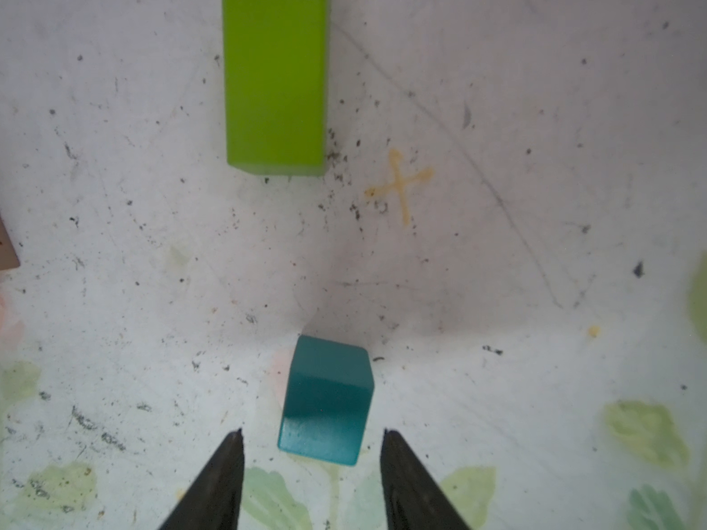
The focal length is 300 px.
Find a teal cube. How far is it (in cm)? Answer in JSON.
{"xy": [331, 385], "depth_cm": 10.3}
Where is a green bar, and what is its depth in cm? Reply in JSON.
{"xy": [274, 23], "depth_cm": 8.2}
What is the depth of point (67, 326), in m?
0.14
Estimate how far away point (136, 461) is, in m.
0.15
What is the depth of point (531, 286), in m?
0.12
